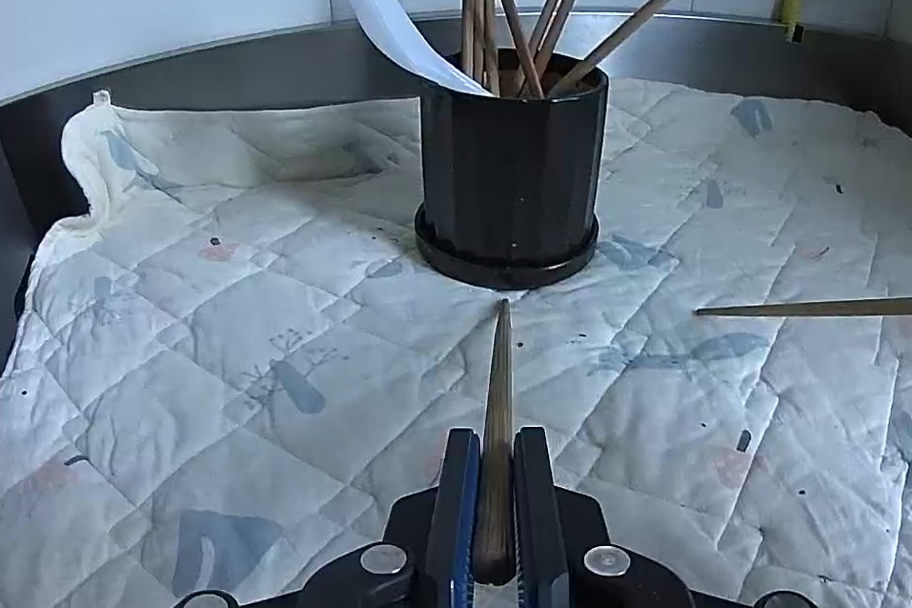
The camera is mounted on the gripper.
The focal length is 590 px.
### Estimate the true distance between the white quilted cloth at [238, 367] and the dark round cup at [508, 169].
approximately 16.6 centimetres

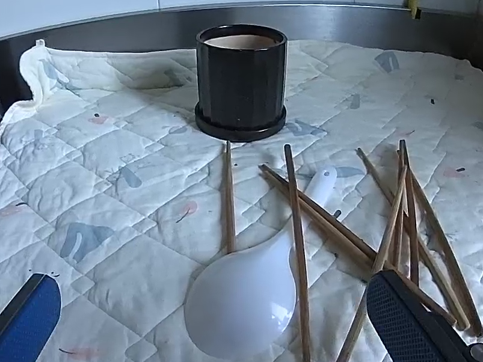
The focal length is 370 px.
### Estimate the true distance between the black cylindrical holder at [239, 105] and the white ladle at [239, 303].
approximately 22.3 centimetres

